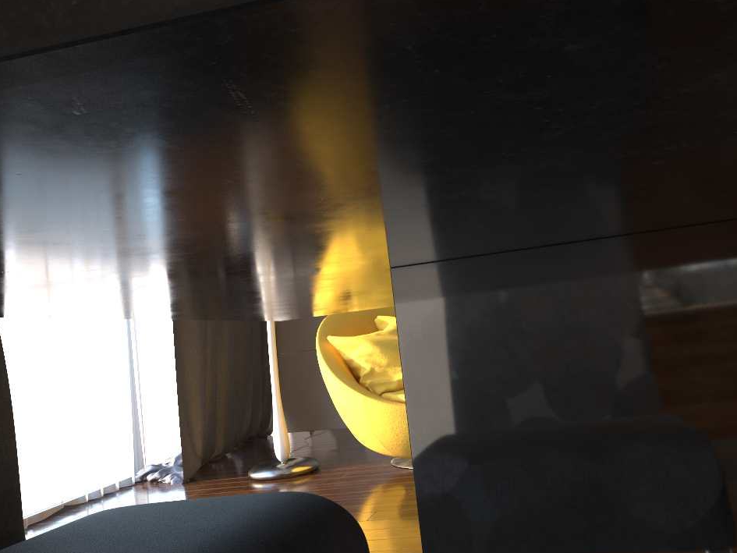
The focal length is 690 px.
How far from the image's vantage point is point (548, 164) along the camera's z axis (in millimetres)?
279

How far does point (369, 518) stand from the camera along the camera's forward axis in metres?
2.70

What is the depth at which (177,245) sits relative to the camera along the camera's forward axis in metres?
0.38

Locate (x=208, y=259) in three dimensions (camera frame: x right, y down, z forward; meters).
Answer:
(-0.10, -0.01, 0.44)

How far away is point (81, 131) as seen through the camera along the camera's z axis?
0.63 ft

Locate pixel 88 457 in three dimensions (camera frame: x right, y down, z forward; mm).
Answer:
(-1545, 1003, 3994)

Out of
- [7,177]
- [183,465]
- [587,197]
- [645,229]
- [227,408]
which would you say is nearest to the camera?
[7,177]

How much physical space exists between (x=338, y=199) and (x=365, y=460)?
3.96 metres

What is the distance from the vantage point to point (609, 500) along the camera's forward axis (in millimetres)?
532

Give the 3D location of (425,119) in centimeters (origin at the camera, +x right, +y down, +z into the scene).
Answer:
(2, -5, 21)

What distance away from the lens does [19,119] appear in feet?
0.59

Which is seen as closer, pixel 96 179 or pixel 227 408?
pixel 96 179

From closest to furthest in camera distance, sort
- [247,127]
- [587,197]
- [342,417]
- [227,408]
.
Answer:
1. [247,127]
2. [587,197]
3. [342,417]
4. [227,408]

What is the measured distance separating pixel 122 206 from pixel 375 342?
345cm

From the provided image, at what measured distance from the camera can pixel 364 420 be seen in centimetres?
340

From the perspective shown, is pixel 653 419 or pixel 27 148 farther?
pixel 653 419

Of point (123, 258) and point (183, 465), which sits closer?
point (123, 258)

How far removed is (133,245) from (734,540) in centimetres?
48

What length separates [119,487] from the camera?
4.29 metres

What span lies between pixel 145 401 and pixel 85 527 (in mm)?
3966

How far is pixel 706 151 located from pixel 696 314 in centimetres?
28

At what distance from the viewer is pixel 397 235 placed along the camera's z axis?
1.39 ft

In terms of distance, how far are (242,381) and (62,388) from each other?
1.75 metres
